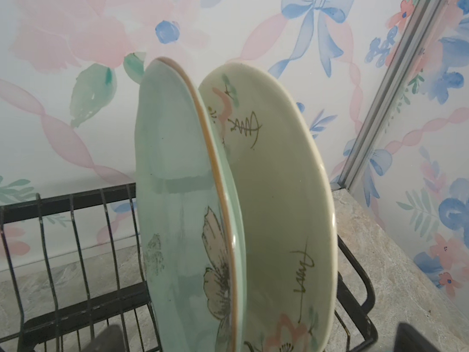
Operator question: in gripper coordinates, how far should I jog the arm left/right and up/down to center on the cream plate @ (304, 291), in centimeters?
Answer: right 2.5 cm / down 2.9 cm
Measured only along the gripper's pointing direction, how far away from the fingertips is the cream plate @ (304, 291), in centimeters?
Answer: 4.6 cm
